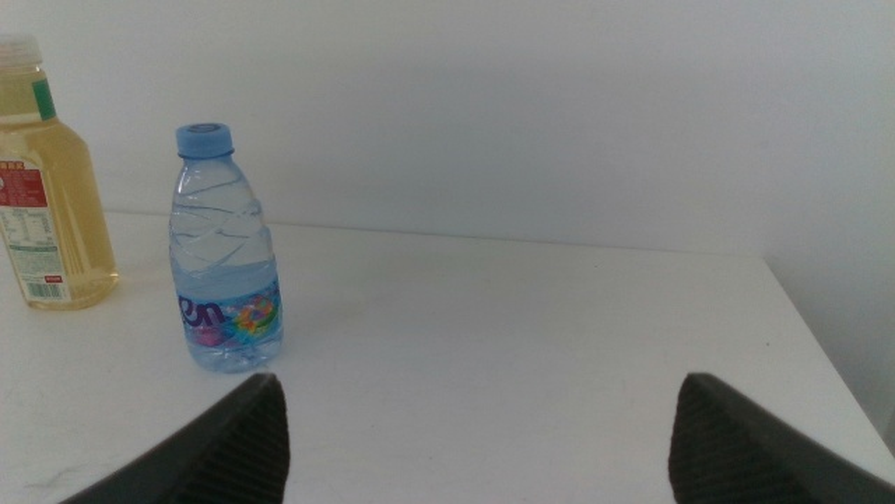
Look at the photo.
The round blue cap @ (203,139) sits 31.9 cm from the gripper's fingertips.
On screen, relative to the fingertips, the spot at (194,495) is lower.
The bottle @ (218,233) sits 31.7 cm from the gripper's fingertips.
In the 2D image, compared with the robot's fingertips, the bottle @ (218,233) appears higher.
